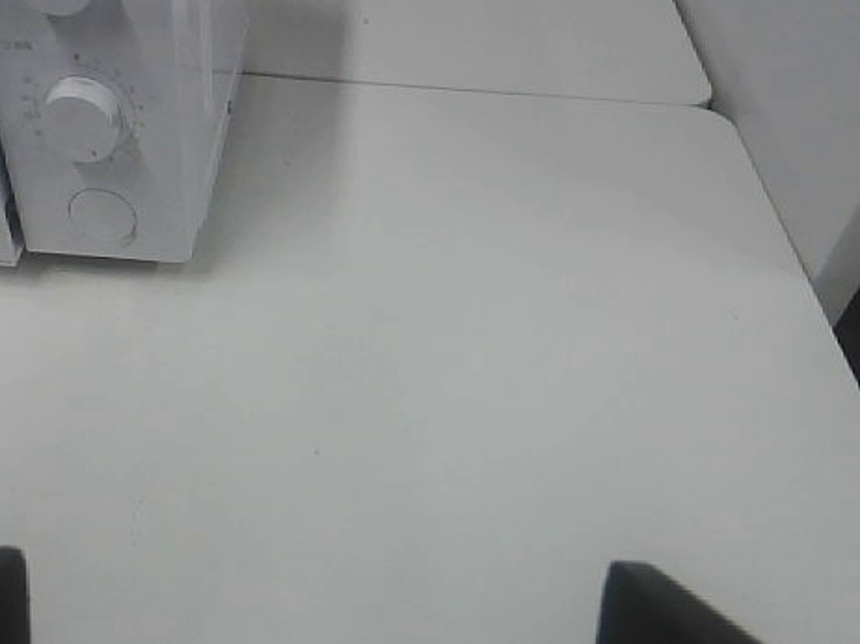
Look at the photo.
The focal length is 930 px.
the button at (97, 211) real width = 3.6 centimetres
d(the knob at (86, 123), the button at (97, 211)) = 6.3 centimetres
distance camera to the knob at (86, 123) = 44.1 centimetres
